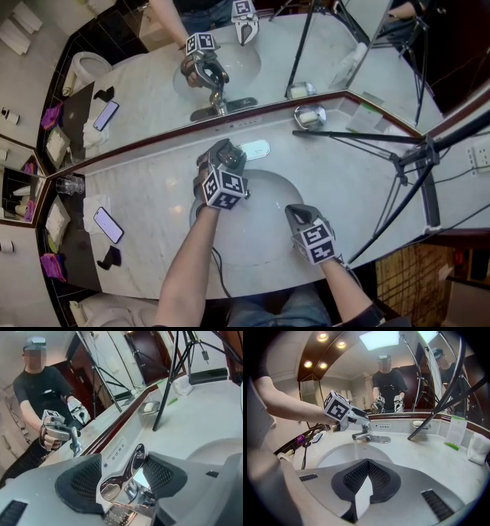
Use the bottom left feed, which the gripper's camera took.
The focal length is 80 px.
the spot at (176, 449) depth value: 217 mm
the spot at (138, 341) camera range: 410 mm
the spot at (188, 386) or the spot at (69, 371) farther away: the spot at (69, 371)
viewer distance to the spot at (149, 450): 262 mm
the spot at (115, 411)-the spot at (144, 390) closer to camera: the spot at (144, 390)
